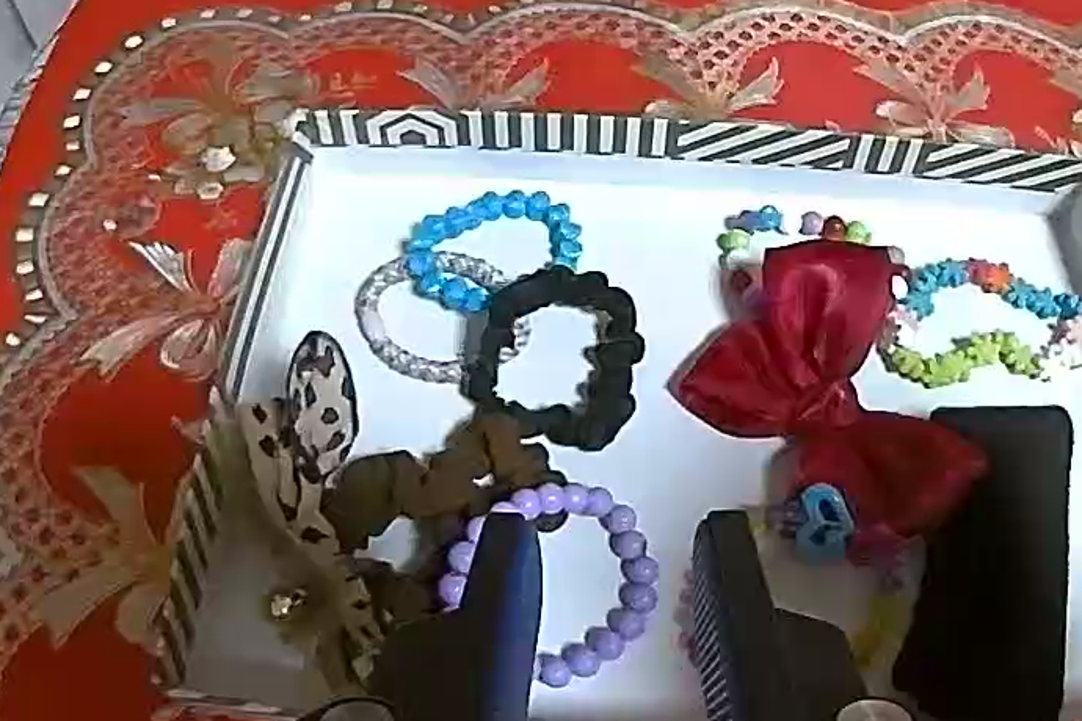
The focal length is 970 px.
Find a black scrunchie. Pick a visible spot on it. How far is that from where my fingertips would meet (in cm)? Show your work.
Where the fingertips would meet: at (620, 545), depth ≈ 13.1 cm
Black scrunchie: at (588, 427), depth ≈ 31.8 cm
Ahead = object depth - fingertip depth = 31.8 - 13.1 = 18.7 cm
Right of the fingertips ≈ -1.1 cm
Down from the fingertips ≈ 0.9 cm
Distance = sqrt(ahead^2 + right^2 + down^2) = sqrt(18.7^2 + (-1.1)^2 + 0.9^2) = 18.8 cm
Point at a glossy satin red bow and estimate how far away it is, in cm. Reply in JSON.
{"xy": [780, 369], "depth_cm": 32.6}
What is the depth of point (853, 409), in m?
0.312
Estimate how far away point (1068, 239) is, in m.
0.381
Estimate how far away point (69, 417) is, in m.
0.316
